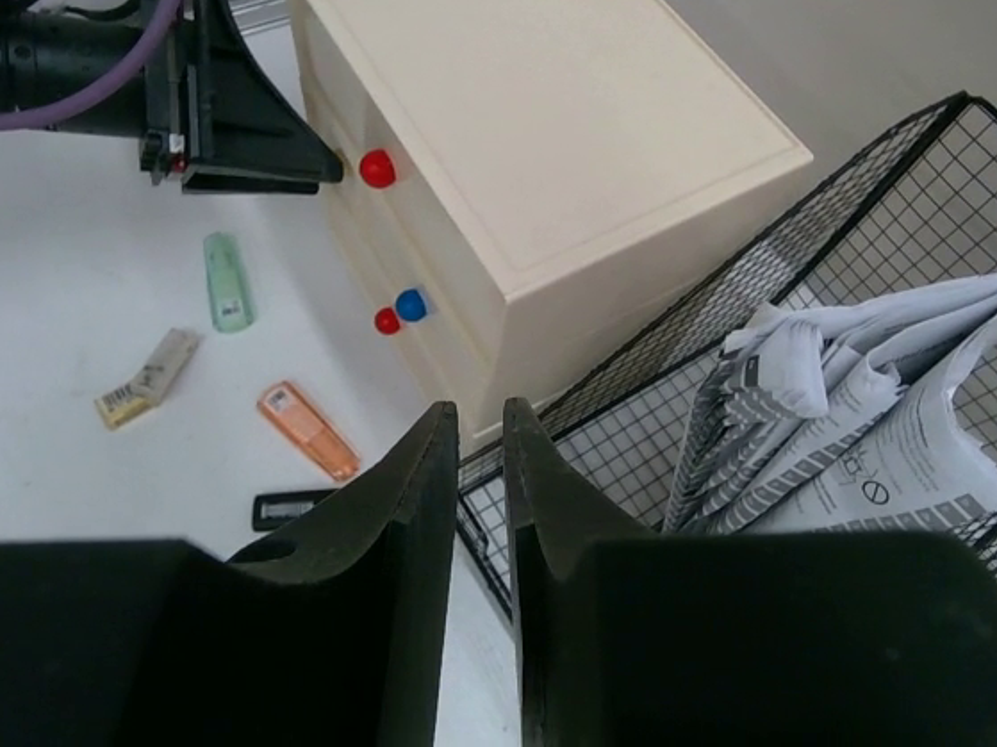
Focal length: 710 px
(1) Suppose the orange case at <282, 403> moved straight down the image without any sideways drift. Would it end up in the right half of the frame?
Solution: no
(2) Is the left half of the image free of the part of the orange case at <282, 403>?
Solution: no
